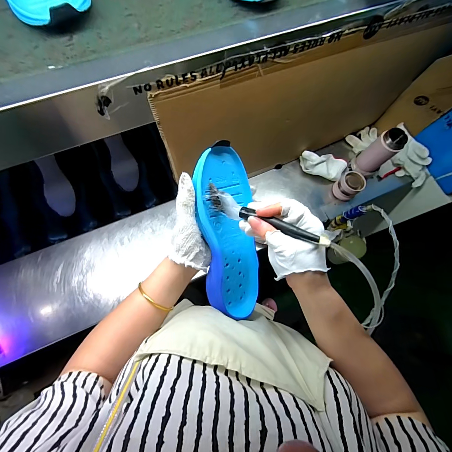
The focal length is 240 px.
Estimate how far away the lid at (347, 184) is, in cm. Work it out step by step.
Endpoints: (360, 173), (337, 199)
Real size ≈ 10.3 cm
Size in the image = √((360 − 337)² + (199 − 173)²) = 35 px
Distance = focal length × real size ÷ size in the image = 240 × 10.3 ÷ 35 = 70.6 cm
